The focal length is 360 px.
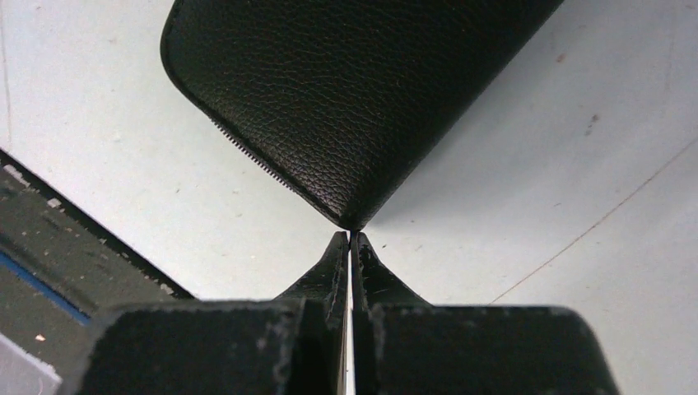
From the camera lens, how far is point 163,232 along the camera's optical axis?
182 millimetres

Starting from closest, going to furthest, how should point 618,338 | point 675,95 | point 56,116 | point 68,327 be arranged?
point 675,95 → point 618,338 → point 56,116 → point 68,327

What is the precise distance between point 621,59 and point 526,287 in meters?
0.092

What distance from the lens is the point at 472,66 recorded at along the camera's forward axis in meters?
0.120

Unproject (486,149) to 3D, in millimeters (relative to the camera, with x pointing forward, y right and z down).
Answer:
(136, 52, -19)

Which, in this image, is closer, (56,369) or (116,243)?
(116,243)

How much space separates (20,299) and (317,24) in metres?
0.246

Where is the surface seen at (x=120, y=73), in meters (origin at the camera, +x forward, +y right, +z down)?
(0.158, -0.104, -0.057)

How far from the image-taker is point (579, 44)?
0.119m

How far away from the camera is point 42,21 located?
158mm

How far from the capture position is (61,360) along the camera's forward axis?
0.226 metres

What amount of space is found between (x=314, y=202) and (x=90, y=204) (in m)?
0.133

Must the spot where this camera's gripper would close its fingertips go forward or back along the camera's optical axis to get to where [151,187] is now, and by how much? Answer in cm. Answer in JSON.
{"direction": "forward", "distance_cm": 2.5}

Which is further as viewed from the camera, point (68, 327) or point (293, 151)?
point (68, 327)

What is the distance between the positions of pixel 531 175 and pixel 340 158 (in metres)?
0.074

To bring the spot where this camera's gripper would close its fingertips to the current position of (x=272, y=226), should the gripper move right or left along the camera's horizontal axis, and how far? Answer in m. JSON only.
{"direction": "left", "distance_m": 0.037}

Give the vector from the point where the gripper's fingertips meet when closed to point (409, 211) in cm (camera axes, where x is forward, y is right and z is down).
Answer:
(0.1, 2.5, -1.2)

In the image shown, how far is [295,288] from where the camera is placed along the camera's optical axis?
8.7 centimetres

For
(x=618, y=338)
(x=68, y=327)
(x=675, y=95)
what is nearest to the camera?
(x=675, y=95)

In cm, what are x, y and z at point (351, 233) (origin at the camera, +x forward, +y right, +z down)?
(13.8, 0.0, 1.3)

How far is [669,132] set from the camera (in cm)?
12.1

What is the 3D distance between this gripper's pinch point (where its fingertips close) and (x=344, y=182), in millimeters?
28

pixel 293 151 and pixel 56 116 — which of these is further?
pixel 56 116

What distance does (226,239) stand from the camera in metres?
0.175

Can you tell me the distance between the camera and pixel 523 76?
0.411 ft

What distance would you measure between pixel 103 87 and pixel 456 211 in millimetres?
169

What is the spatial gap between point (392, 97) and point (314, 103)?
28 millimetres
